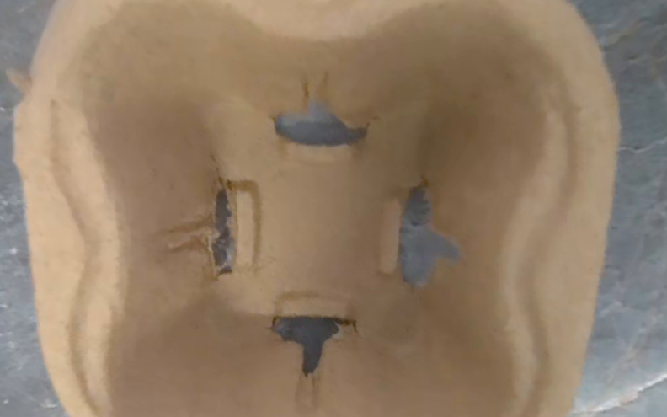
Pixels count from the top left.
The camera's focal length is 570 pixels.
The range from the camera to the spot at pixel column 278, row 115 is 14.1 cm.
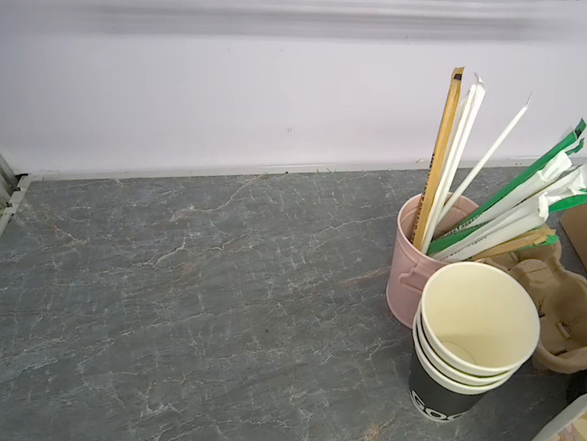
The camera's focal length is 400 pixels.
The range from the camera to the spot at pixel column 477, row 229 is 33.9 cm.
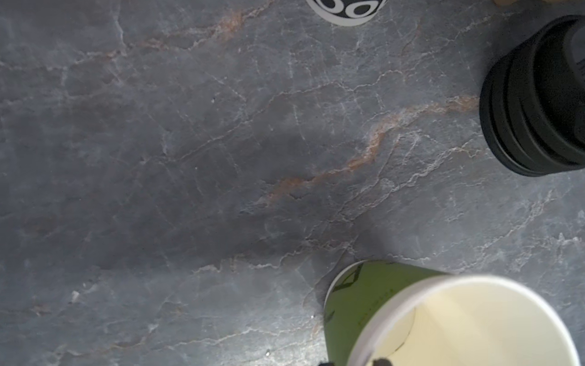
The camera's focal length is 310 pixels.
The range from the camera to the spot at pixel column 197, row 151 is 20.2 cm.
